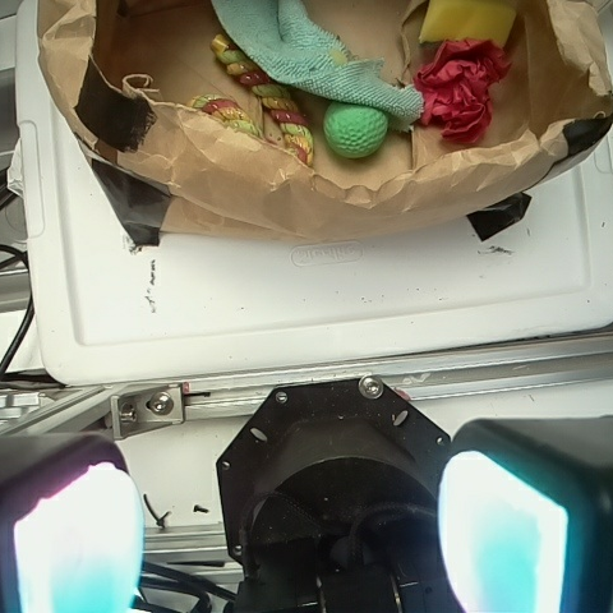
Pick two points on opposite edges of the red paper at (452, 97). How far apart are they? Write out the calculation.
Physical span ≈ 5.4 cm
Opposite edges: (441, 130), (472, 40)
Apparent span = √((472 − 441)² + (130 − 40)²) = 95 px
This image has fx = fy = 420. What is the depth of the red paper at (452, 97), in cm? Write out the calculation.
Distance = focal length × physical span ÷ apparent span = 420 × 5.4 ÷ 95 = 23.9 cm
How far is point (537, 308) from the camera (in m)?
0.28
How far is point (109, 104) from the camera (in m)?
0.17
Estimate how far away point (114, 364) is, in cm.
30.7
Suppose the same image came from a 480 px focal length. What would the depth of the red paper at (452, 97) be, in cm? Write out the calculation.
Distance = focal length × physical span ÷ apparent span = 480 × 5.4 ÷ 95 = 27.3 cm
